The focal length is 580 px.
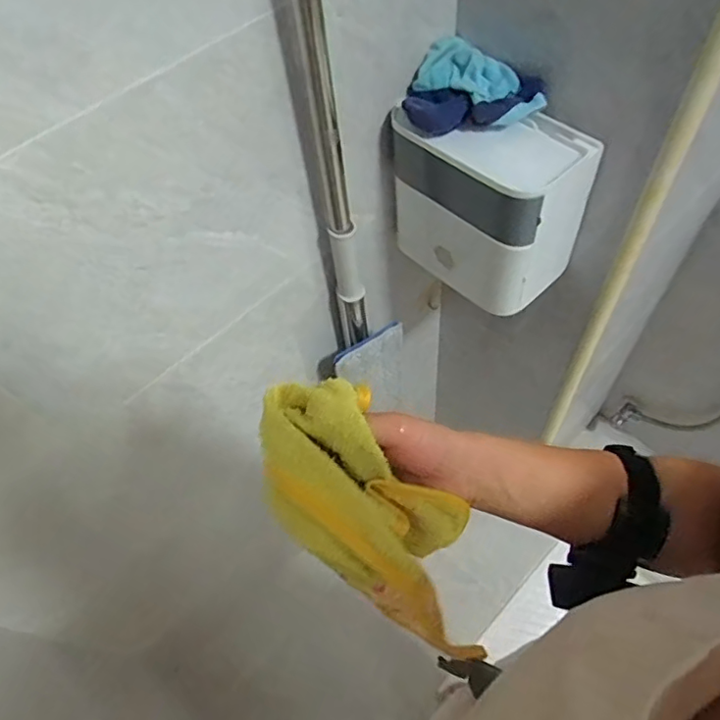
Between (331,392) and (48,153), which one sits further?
(48,153)

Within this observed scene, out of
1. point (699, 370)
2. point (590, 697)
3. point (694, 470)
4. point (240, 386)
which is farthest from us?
point (699, 370)

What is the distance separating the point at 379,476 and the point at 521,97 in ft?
1.500

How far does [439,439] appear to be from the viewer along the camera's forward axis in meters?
0.371

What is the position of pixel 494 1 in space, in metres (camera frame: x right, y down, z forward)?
(0.143, -0.380, 0.613)

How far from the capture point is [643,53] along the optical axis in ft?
1.814

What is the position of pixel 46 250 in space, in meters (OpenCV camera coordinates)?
(-0.259, -0.090, 0.478)

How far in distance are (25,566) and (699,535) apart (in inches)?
29.14

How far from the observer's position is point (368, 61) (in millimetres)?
598

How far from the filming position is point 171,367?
669 millimetres

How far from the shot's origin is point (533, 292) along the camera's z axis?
0.708 m

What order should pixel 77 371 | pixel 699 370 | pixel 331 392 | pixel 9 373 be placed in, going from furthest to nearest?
1. pixel 699 370
2. pixel 77 371
3. pixel 9 373
4. pixel 331 392

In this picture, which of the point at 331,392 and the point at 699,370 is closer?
the point at 331,392

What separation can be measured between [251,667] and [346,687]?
206 mm

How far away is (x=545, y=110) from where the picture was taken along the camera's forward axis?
0.631m

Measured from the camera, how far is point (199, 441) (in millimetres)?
800

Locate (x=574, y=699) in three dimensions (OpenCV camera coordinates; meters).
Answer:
(0.102, 0.161, 0.274)

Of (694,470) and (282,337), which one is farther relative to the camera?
(282,337)

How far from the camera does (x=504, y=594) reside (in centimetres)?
131.1

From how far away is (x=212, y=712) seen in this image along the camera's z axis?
1.145 meters

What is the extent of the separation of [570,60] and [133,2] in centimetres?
43.1

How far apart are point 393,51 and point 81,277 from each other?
0.392 m

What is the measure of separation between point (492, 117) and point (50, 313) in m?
0.478
